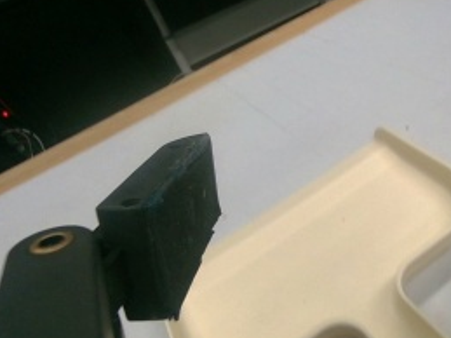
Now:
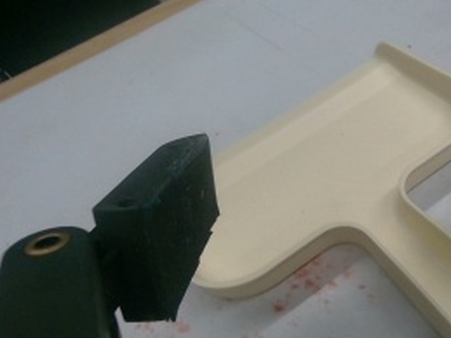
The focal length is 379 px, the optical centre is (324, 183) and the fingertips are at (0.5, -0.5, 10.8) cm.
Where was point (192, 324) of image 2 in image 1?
out of view
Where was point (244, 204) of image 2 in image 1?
[247, 294]
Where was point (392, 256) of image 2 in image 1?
out of view
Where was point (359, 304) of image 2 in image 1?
out of view
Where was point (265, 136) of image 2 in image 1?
[270, 221]
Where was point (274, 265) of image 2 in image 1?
out of view
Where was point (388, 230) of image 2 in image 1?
[385, 327]
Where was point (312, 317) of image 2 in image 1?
out of view
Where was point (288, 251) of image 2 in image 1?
out of view
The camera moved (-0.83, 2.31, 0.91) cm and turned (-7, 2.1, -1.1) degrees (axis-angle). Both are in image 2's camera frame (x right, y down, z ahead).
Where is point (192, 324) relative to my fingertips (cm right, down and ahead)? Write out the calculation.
Same point in image 1: out of view, so can't triangulate
Depth by eye ≈ 17.2 cm
Right of the camera = (x − centre x) × depth / focal length = (192 − 324) × 17.2 / 379 = -6.0 cm
Down from the camera = (y − centre y) × depth / focal length = (324 − 183) × 17.2 / 379 = 6.4 cm
Offset = (right, down, depth) − fingertips = (-6.0, 6.4, 17.2) − (0.5, -0.5, 10.8) = (-6.5, 6.9, 6.4) cm
Is that point where the fingertips would close? no
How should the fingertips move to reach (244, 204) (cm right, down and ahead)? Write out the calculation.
Same point in image 1: (247, 294)
Lens distortion: small
With the camera's turn undone = (247, 294) rotated by (7, -2.1, 1.1) degrees = (233, 244)
Parallax in y = 244 − 204 = 40 px
Pixels from centre = 244 − 183 = 61 px
Depth = (focal length × move down − pixels from centre × move ahead) / parallax = (379 × 2.31 − 61 × 0.91) / 40 = (875.49 − 55.51) / 40 = 819.98 / 40 = 20.5 cm
Right of the camera = (x − centre x) × depth / focal length = (244 − 324) × 20.5 / 379 = -4.3 cm
Down from the camera = (y − centre y) × depth / focal length = (204 − 183) × 20.5 / 379 = 1.1 cm
Offset = (right, down, depth) − fingertips = (-4.3, 1.1, 20.5) − (0.5, -0.5, 10.8) = (-4.8, 1.6, 9.7) cm
Is that point where the fingertips would close? no
